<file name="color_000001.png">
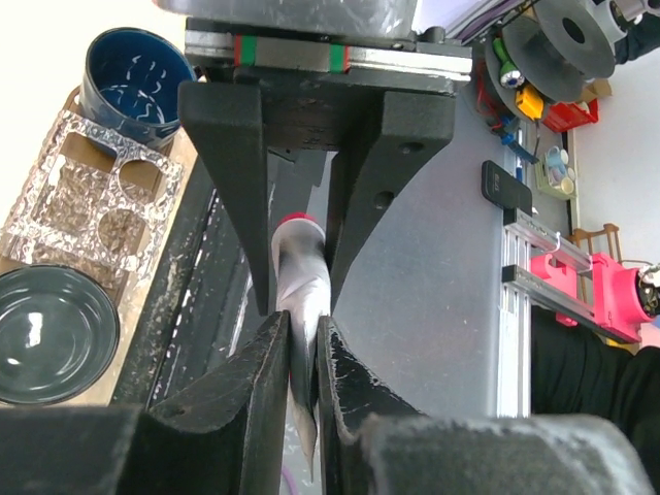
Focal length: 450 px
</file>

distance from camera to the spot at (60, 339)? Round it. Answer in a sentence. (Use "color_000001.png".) That's 0.35m.
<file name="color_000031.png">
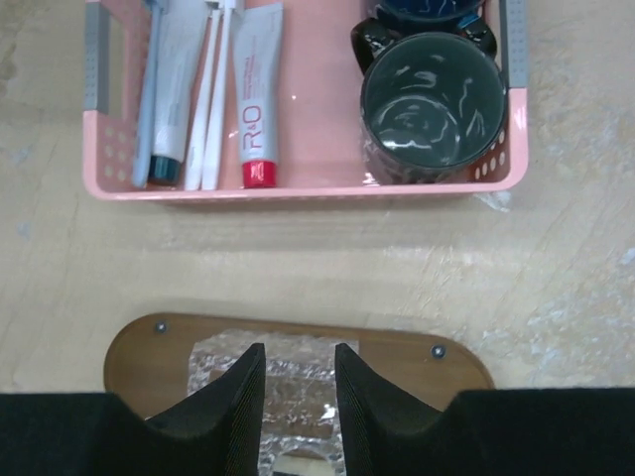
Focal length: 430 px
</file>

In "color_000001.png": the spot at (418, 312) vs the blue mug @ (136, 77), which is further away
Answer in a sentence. The spot at (418, 312) sits farther back.
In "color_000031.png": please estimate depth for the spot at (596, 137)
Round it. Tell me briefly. Roughly 0.35m.
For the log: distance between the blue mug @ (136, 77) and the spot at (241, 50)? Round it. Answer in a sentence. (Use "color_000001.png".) I get 0.35m.
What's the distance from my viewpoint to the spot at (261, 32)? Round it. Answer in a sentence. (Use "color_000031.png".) The spot at (261, 32) sits about 0.36m away.
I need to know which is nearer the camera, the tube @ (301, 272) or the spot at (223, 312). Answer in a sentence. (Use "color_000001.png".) The tube @ (301, 272) is closer to the camera.
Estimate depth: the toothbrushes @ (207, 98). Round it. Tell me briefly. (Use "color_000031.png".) Around 0.37m.
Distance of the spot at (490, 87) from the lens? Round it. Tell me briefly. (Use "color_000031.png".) Around 0.27m.
